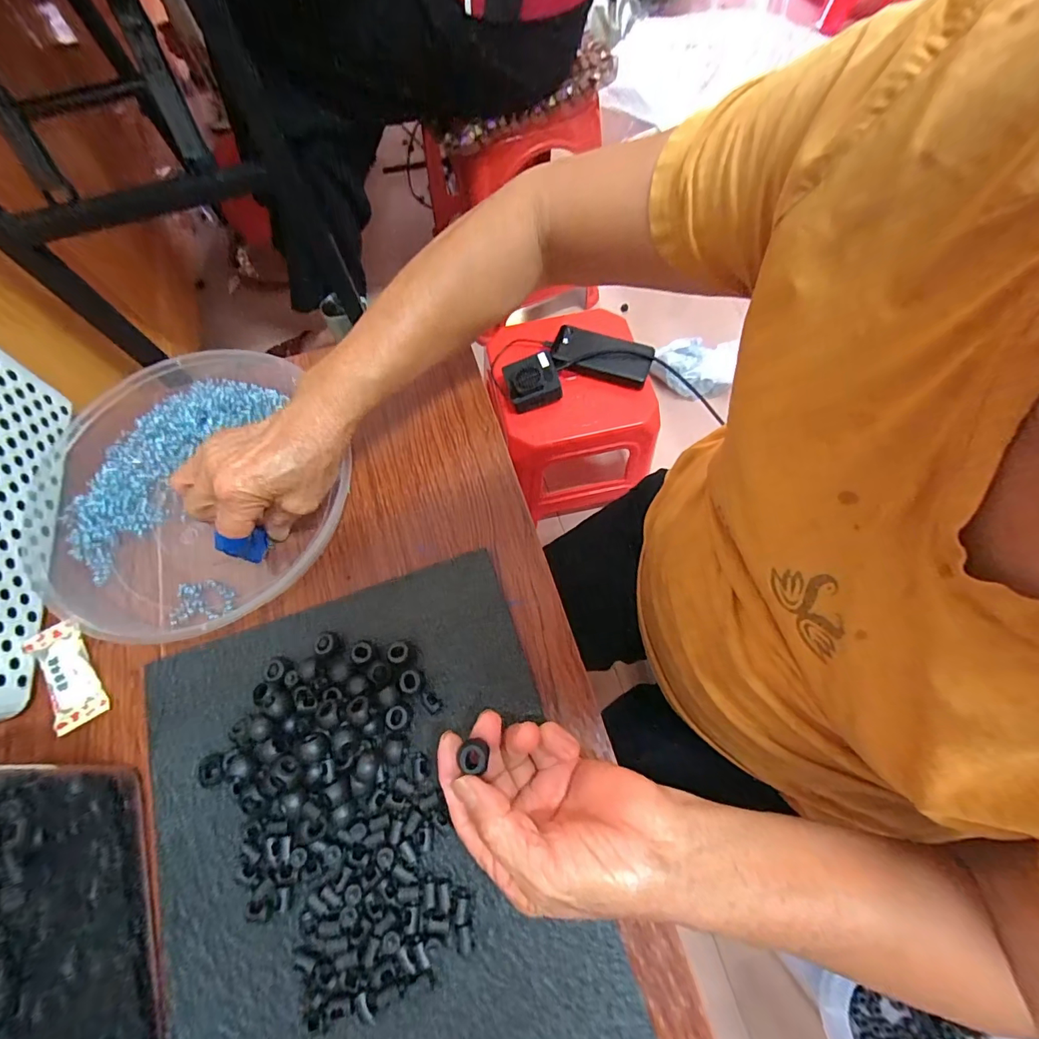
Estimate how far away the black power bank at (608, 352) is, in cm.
70.6
